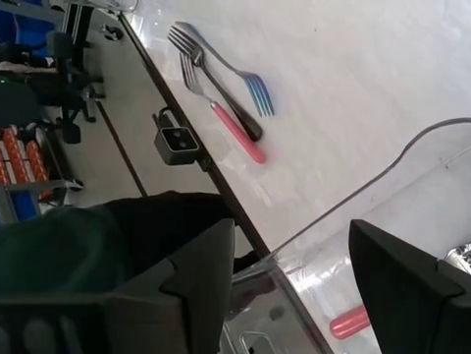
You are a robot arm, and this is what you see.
For the fingers to line up with the thin red-handled utensil at pixel <191, 83>, the hand should shift eleven centimetres left.
Along the gripper's pointing direction, the thin red-handled utensil at pixel <191, 83> lies ahead of the fingertips by thirty-seven centimetres.
From the hand's current position, the red handle at pixel <254, 151> is to the left.
From the lens, the red handle at pixel <254, 151> is about thirty-seven centimetres away.
